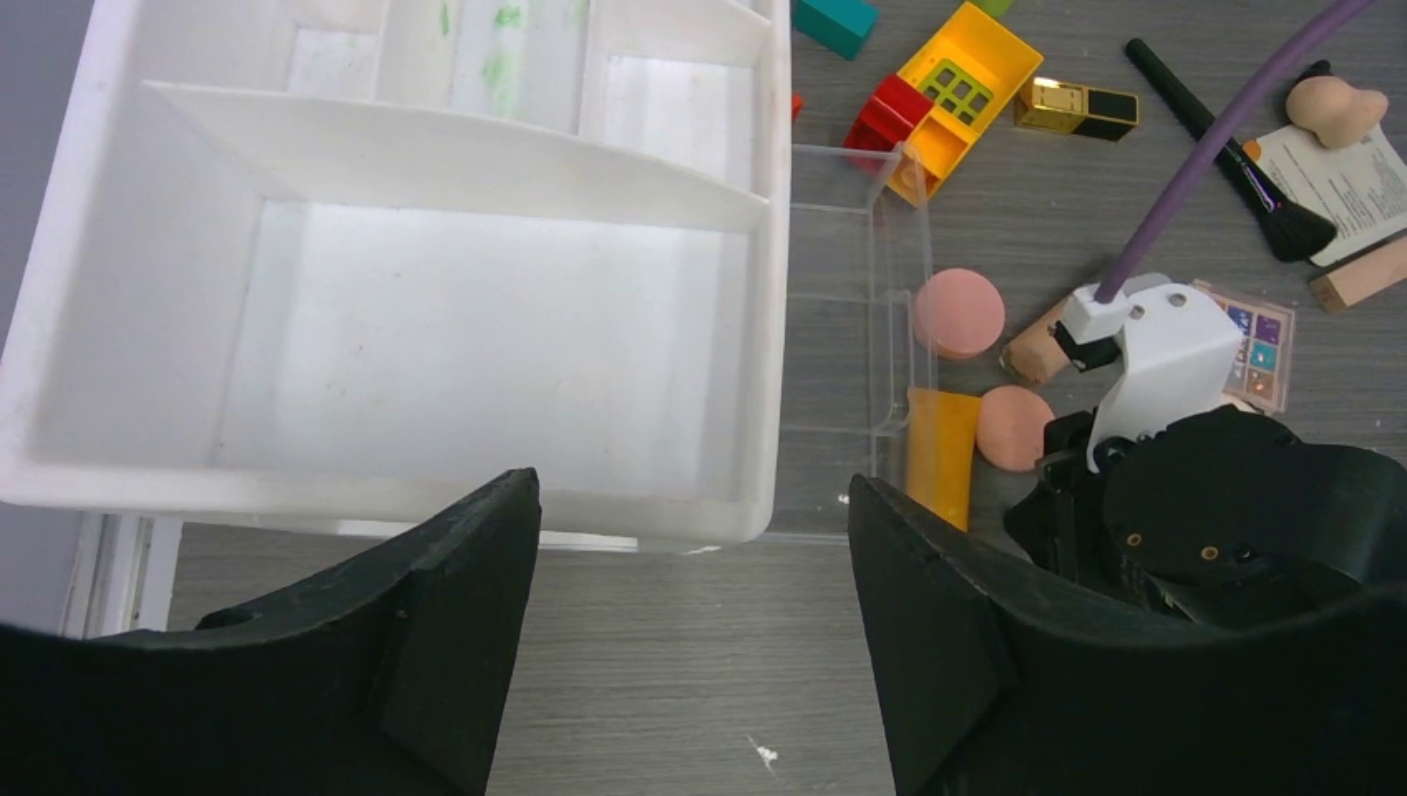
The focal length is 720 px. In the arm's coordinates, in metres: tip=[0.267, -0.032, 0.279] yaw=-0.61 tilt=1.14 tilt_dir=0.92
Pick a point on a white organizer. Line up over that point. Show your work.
White organizer: at (407, 272)
Going straight down, the gripper lands at: (683, 505)
Gap right in the picture ~ -0.082 m
Gap up in the picture ~ 0.073 m
Picture right, in the arm's axes = (cos(yaw), sin(yaw)) = (cos(-0.61), sin(-0.61)) = (0.820, -0.573)
Picture up, in the arm's axes = (-sin(yaw), cos(yaw)) = (0.573, 0.820)
Move = gap right * picture right + gap up * picture up = -0.082 * (0.820, -0.573) + 0.073 * (0.573, 0.820) = (-0.025, 0.107) m
Goal = tip + move = (0.267, -0.032) + (-0.025, 0.107) = (0.242, 0.075) m
Distance to move = sqrt((-0.025)**2 + 0.107**2) = 0.110 m
Already lined up (within 0.02 m)? 0.110 >= 0.02, so no
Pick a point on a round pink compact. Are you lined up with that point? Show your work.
Round pink compact: at (959, 310)
Going straight down, the gripper lands at: (683, 505)
Gap right in the picture ~ 0.182 m
Gap up in the picture ~ 0.148 m
Picture right, in the arm's axes = (cos(yaw), sin(yaw)) = (cos(-0.61), sin(-0.61)) = (0.820, -0.573)
Picture up, in the arm's axes = (-sin(yaw), cos(yaw)) = (0.573, 0.820)
Move = gap right * picture right + gap up * picture up = 0.182 * (0.820, -0.573) + 0.148 * (0.573, 0.820) = (0.234, 0.017) m
Goal = tip + move = (0.267, -0.032) + (0.234, 0.017) = (0.501, -0.015) m
Distance to move = sqrt(0.234**2 + 0.017**2) = 0.235 m
Lined up (within 0.02 m)? 0.235 >= 0.02, so no
